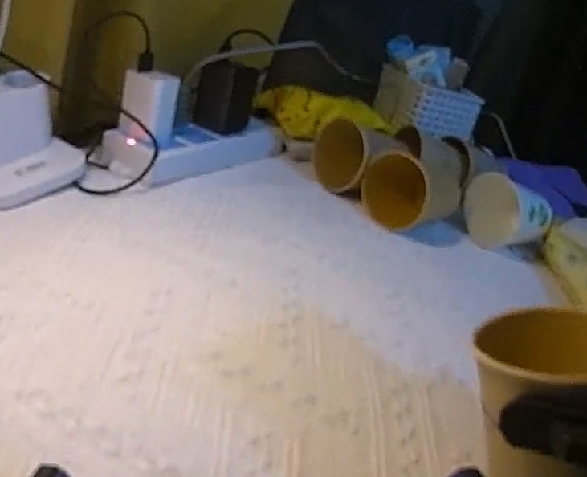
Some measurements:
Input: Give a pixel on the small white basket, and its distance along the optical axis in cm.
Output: column 427, row 99, 52.0 cm
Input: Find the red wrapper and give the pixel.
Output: This photo doesn't show any red wrapper.
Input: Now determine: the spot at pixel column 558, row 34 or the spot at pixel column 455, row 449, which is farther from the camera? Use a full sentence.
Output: Comparing how far the spot at pixel column 558, row 34 and the spot at pixel column 455, row 449 are from the camera, the farther is the spot at pixel column 558, row 34.
